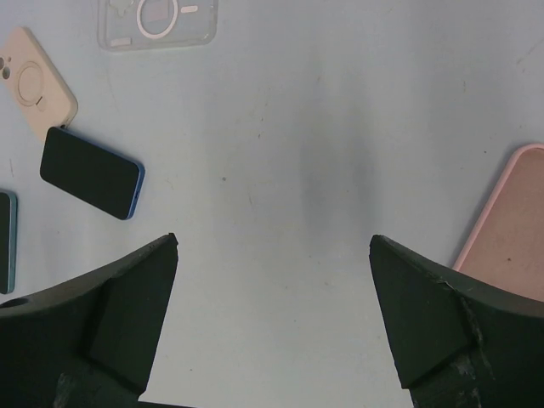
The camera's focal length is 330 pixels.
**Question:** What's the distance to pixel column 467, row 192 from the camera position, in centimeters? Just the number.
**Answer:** 26.4

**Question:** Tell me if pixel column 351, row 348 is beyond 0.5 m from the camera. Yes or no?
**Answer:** No.

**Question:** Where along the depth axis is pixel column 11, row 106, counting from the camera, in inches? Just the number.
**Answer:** 17.8

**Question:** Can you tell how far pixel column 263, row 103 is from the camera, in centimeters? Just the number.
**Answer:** 32.3

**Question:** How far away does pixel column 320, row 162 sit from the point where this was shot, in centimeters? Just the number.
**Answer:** 30.6

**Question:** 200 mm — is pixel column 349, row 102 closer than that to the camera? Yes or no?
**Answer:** No.

